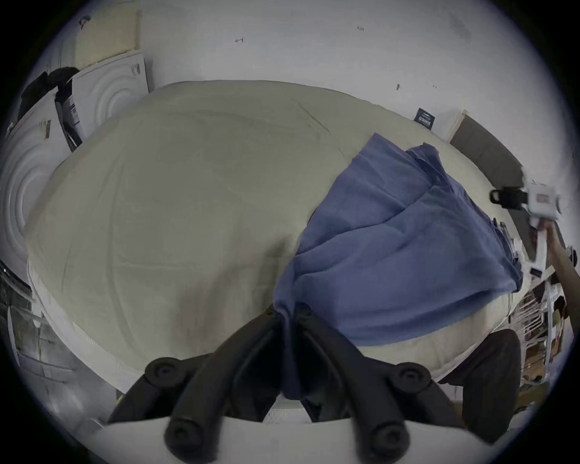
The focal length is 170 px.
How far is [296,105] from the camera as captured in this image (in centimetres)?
37.4

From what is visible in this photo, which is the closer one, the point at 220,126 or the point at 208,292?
the point at 208,292

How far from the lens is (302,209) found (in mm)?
170

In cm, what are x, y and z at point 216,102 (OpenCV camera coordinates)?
(-19.6, -34.4, 33.9)

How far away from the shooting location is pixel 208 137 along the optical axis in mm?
224

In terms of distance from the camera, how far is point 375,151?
0.269 metres

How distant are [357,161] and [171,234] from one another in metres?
0.262

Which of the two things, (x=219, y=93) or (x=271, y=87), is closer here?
(x=219, y=93)

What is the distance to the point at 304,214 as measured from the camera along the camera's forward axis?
6.61 inches

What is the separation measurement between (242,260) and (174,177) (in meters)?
0.141

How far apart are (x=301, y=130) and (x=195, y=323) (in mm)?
316

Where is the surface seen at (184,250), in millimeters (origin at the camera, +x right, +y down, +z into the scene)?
(-92, 15, 131)

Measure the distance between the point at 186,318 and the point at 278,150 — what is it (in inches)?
8.83

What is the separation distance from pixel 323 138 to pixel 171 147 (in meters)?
0.254

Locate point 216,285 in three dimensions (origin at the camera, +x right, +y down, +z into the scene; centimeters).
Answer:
(-5.8, 4.1, 12.1)

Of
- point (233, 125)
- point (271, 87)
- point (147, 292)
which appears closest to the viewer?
point (147, 292)

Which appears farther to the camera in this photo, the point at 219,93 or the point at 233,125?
the point at 219,93

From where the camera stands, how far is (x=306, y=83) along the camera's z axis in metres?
0.738

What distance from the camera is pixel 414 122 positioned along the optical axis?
77.2 centimetres

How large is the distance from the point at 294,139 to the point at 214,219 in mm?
185

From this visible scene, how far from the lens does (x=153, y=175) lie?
0.553 feet

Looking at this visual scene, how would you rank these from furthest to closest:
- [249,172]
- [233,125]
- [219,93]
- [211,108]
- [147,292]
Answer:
[219,93] → [211,108] → [233,125] → [249,172] → [147,292]

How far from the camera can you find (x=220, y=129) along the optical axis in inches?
9.52
